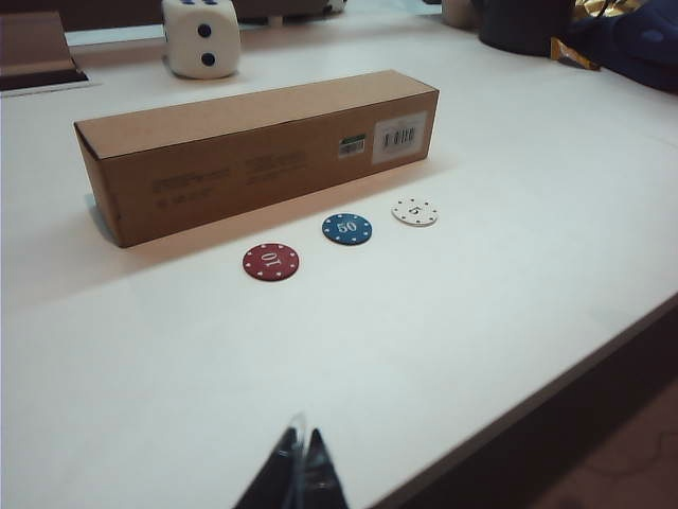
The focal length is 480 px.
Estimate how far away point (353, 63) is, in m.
0.689
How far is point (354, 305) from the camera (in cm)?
30.8
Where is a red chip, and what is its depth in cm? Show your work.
Location: (271, 262)
Edge pixels: (243, 262), (299, 262)
Apparent span = 299 - 243 = 56 px
True span ≈ 3.8 cm
Distance = focal length · true span / apparent span = 480 · 3.8 / 56 = 32.6 cm
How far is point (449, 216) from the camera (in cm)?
39.8
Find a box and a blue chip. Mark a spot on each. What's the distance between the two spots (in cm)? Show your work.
Box: at (260, 147), depth ≈ 35.8 cm
Blue chip: at (348, 228), depth ≈ 37.1 cm
Offset in the image plane ≈ 8.8 cm
Depth offset = 37.1 - 35.8 = 1.3 cm
Straight-line distance = √(offset in the image plane² + depth offset²) = √(8.8² + 1.3²) = 8.9 cm
